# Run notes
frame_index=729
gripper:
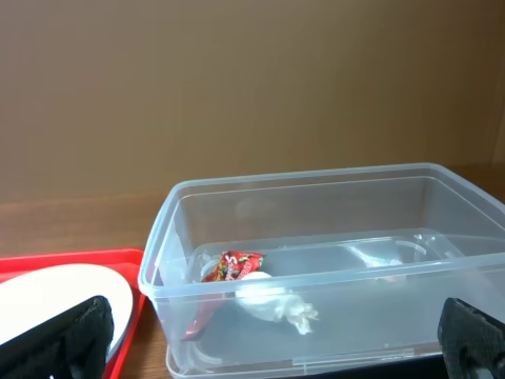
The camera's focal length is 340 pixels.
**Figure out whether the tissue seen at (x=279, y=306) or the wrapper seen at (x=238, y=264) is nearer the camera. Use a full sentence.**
From the camera's viewpoint, the closer of the wrapper seen at (x=238, y=264) and the tissue seen at (x=279, y=306) is the tissue.

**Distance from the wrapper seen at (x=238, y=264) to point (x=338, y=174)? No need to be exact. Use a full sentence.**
The actual distance between point (x=338, y=174) and the wrapper seen at (x=238, y=264) is close to 154 mm.

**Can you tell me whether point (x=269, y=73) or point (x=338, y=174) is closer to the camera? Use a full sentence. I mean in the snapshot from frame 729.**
Of point (x=338, y=174) and point (x=269, y=73), the one nearer the lens is point (x=338, y=174).

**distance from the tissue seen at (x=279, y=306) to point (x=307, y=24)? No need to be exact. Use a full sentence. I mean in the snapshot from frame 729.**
The tissue seen at (x=279, y=306) and point (x=307, y=24) sit about 445 mm from each other.

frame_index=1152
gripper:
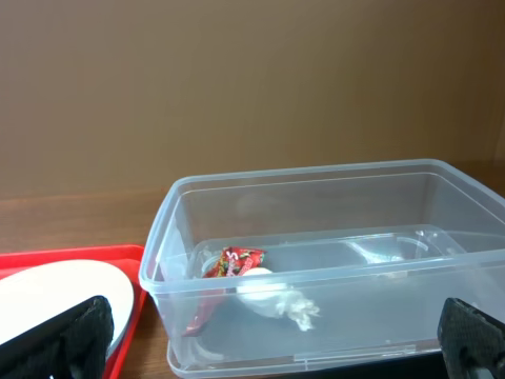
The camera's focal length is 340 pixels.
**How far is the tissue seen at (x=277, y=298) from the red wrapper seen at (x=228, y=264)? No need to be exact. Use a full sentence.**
distance from the tissue seen at (x=277, y=298) to the red wrapper seen at (x=228, y=264) is roughly 152 mm

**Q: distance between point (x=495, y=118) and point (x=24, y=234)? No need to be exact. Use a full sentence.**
Going straight from point (x=495, y=118) to point (x=24, y=234) covers 809 mm.

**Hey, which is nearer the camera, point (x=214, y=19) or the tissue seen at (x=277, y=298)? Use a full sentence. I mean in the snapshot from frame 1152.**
From the camera's viewpoint, the closer of point (x=214, y=19) and the tissue seen at (x=277, y=298) is the tissue seen at (x=277, y=298).

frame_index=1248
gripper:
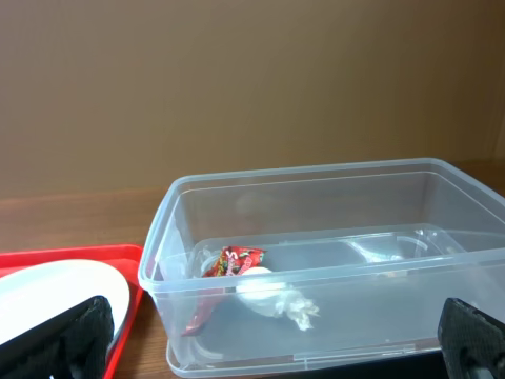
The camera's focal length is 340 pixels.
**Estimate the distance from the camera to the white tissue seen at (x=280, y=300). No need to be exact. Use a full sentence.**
From the lens, the white tissue seen at (x=280, y=300) is about 242 mm away.

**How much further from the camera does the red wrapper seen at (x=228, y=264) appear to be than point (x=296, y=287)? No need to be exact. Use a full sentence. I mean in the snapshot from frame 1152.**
Subtracting the depth of point (x=296, y=287) from that of the red wrapper seen at (x=228, y=264) gives 155 mm.

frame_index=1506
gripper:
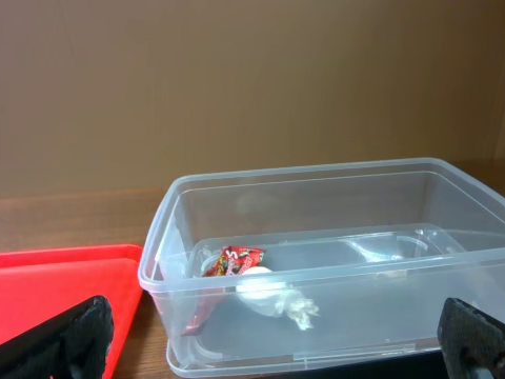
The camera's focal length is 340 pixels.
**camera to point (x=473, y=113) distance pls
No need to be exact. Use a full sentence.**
The camera is separated from point (x=473, y=113) by 597 mm.

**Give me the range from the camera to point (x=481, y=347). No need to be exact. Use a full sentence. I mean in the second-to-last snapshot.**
From the lens, point (x=481, y=347) is about 73 mm away.

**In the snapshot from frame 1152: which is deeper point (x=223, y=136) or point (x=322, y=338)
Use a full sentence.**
Of point (x=223, y=136) and point (x=322, y=338), the more remote from the camera is point (x=223, y=136).

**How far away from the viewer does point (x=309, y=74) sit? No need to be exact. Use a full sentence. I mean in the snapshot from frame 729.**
Seen from the camera, point (x=309, y=74) lies at a depth of 555 mm.

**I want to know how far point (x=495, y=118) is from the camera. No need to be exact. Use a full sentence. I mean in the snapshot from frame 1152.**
The camera is separated from point (x=495, y=118) by 603 mm.

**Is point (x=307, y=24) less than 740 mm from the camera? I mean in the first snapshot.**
Yes.

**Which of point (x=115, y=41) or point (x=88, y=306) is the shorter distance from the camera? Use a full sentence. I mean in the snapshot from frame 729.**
Of point (x=115, y=41) and point (x=88, y=306), the one in front from the camera's view is point (x=88, y=306).

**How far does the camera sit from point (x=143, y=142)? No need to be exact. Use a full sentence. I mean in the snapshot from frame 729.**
In camera coordinates, point (x=143, y=142) has a depth of 590 mm.

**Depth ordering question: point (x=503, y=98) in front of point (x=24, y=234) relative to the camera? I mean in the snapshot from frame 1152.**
No.

